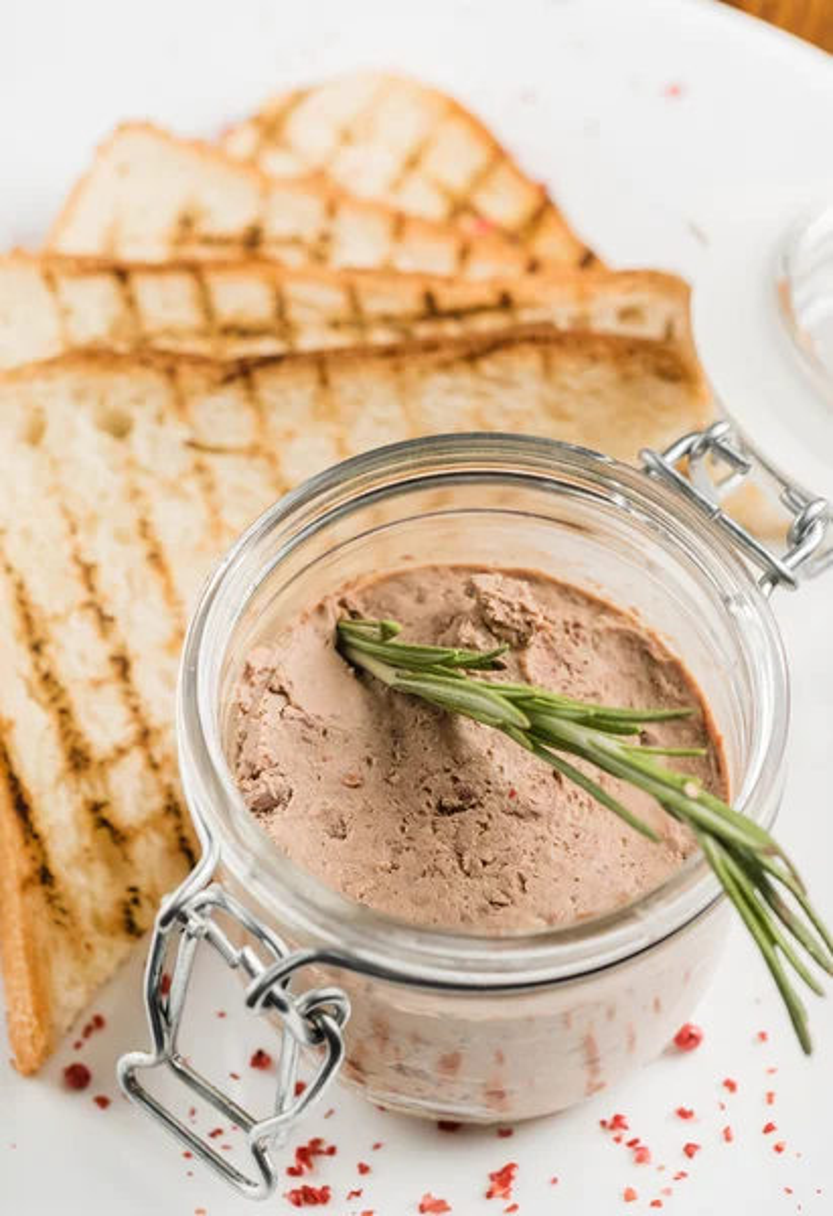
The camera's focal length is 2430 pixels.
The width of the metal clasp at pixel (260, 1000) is 1.2 inches.
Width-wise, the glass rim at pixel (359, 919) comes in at 3.1 inches.
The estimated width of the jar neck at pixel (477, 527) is 3.4 inches.
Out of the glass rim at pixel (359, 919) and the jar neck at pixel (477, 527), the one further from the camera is the jar neck.
